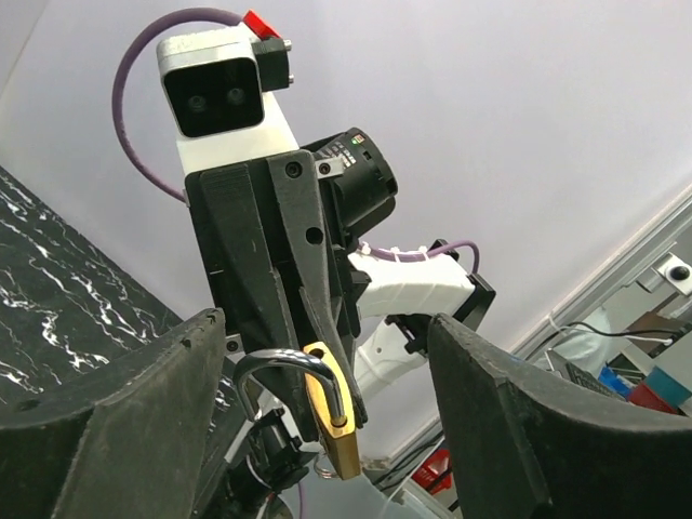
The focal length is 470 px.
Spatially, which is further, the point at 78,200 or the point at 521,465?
the point at 78,200

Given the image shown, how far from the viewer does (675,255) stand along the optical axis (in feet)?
2.469

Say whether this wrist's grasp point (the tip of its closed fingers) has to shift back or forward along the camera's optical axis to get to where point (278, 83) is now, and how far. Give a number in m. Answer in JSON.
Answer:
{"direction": "forward", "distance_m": 0.079}

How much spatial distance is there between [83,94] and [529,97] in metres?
0.773

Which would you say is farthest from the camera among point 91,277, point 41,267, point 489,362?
point 91,277

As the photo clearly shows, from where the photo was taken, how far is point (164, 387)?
0.094 metres

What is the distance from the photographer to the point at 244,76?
209 mm

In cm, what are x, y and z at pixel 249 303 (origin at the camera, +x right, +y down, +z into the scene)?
(-4.2, 1.9, 20.3)

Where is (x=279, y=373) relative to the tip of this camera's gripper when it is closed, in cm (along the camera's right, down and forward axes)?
(-2.1, 2.9, 4.7)

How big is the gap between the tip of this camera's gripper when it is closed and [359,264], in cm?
25.9

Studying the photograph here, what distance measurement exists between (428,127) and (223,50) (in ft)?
1.991

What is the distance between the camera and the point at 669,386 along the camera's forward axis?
3.023 meters

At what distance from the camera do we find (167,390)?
0.313ft

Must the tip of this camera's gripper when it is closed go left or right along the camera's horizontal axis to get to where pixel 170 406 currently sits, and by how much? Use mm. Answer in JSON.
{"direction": "left", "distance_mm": 30}

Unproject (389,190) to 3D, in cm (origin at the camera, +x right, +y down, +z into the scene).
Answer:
(2.9, -4.6, 31.8)

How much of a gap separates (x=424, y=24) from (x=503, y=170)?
26.1 cm

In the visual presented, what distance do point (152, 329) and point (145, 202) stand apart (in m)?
0.238

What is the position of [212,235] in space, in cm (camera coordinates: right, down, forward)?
(-6.1, -1.1, 21.3)

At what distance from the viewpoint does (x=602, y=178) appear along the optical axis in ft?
2.492

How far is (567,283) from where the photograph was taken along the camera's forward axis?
2.651 ft

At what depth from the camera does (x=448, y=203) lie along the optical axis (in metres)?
0.795

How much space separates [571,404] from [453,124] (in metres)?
0.741

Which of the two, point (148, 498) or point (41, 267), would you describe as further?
point (41, 267)

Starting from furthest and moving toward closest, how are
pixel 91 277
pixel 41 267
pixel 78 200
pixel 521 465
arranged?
pixel 78 200 → pixel 91 277 → pixel 41 267 → pixel 521 465

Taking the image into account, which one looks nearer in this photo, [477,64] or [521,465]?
[521,465]

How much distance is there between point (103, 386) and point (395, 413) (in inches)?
34.80

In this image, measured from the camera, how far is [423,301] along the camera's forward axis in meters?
0.478
